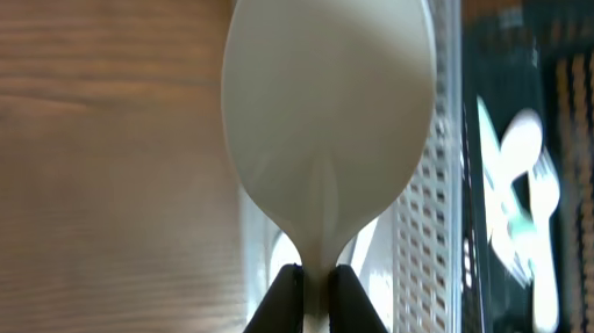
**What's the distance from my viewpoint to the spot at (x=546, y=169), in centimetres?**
approximately 30.6 centimetres

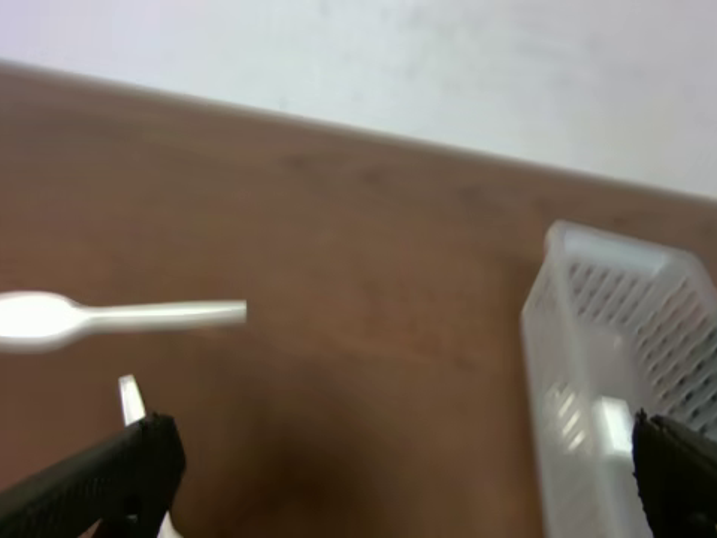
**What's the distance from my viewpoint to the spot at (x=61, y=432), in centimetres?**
approximately 28.6 centimetres

